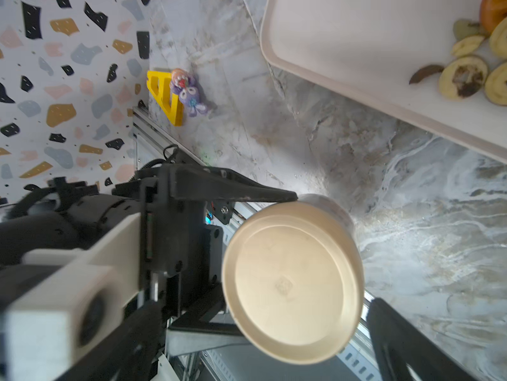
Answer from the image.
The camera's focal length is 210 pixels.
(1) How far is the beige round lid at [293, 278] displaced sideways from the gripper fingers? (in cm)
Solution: right 1.4 cm
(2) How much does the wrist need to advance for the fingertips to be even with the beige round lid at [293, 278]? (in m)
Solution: around 0.016 m
